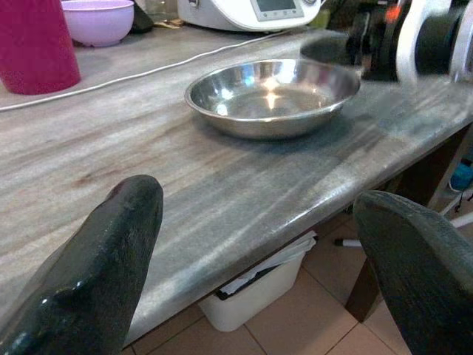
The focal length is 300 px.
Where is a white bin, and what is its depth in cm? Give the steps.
Position in the image: (259, 296)
Edge pixels: (209, 320), (301, 262)
Size in the image = sqrt((301 - 209)^2 + (320 - 262)^2) = 109 px
Actual size ≈ 29.0 cm
Distance = focal length * actual size / size in the image = 300 * 29.0 / 109 = 79.8 cm
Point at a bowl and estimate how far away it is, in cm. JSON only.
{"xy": [276, 99], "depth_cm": 31.7}
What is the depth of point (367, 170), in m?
0.227
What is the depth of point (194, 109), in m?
0.260
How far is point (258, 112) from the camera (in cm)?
29.8
